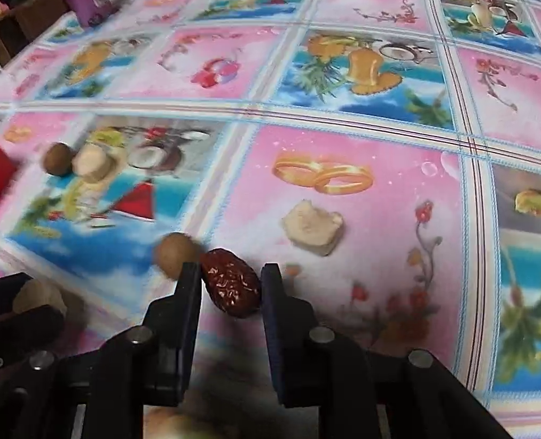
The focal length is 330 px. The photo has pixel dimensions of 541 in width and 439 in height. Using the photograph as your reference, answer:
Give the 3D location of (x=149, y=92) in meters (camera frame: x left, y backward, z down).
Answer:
(0.096, -0.237, -0.102)

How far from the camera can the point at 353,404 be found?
0.060 m

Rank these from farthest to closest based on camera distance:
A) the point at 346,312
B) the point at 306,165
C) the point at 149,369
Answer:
the point at 306,165 > the point at 346,312 > the point at 149,369

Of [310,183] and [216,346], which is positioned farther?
[310,183]

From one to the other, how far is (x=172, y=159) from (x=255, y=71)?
0.101m

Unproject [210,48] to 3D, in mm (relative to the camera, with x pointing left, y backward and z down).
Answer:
(52, -265, -154)

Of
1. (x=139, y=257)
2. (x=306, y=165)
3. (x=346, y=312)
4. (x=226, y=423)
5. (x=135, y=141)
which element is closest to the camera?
(x=226, y=423)

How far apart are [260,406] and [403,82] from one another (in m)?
0.217

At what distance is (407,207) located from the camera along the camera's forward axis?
0.502 ft

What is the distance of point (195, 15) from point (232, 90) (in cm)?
18.9

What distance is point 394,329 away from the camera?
0.123 m

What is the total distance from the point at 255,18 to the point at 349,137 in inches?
8.02

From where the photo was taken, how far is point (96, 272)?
5.96 inches

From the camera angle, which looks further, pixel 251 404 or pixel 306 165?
pixel 306 165

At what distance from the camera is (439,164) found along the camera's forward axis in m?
0.165

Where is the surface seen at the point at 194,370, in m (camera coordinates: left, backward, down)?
(0.029, -0.122, 0.062)

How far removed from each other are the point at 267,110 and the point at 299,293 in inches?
4.82

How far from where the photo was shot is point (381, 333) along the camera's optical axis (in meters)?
0.123

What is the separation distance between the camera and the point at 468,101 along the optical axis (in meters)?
0.192

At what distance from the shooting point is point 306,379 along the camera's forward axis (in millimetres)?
72

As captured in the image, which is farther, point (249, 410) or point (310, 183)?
point (310, 183)

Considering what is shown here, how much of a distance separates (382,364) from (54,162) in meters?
0.215

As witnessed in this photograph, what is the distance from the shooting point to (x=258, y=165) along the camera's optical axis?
17.8 centimetres
